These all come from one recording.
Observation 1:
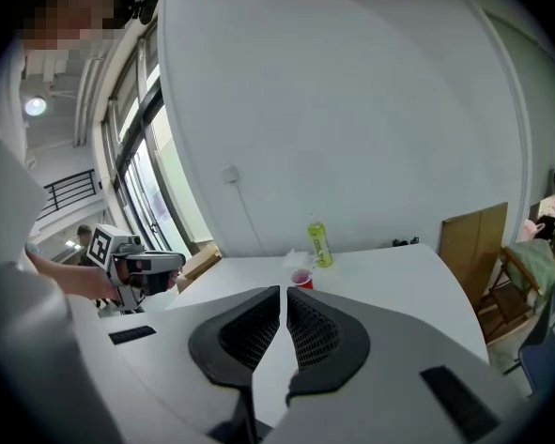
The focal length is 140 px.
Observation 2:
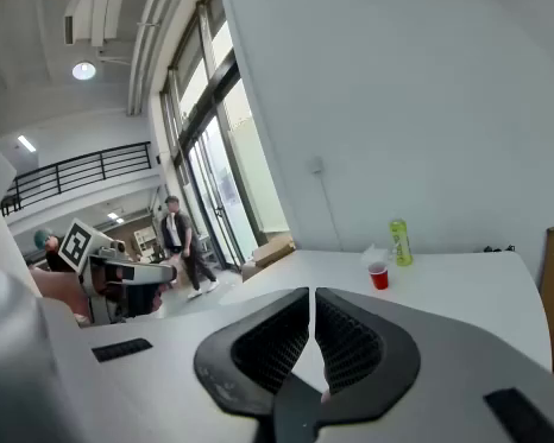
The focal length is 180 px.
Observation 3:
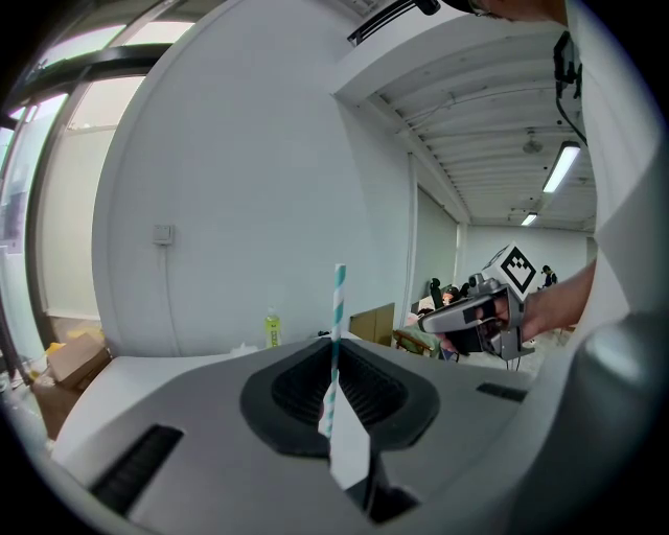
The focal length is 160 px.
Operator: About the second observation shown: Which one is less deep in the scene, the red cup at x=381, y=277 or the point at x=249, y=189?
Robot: The red cup at x=381, y=277
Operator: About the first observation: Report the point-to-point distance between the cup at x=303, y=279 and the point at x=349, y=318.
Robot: 39.2 cm
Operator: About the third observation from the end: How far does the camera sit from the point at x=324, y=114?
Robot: 48.0 cm
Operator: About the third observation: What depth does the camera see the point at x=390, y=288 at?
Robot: 141.9 cm
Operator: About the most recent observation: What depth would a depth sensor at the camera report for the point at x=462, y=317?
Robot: 16.9 cm
